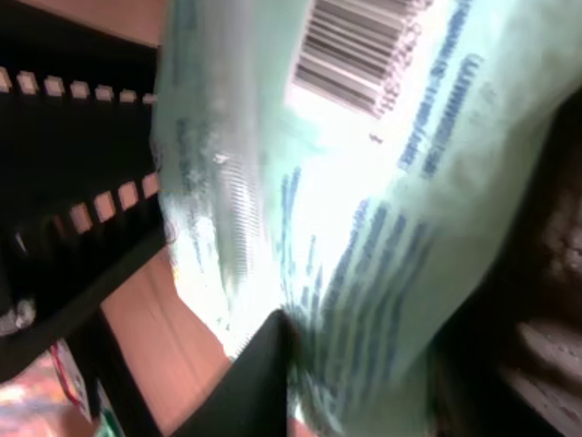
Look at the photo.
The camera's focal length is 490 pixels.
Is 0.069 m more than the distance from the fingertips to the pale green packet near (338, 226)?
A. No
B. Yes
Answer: B.
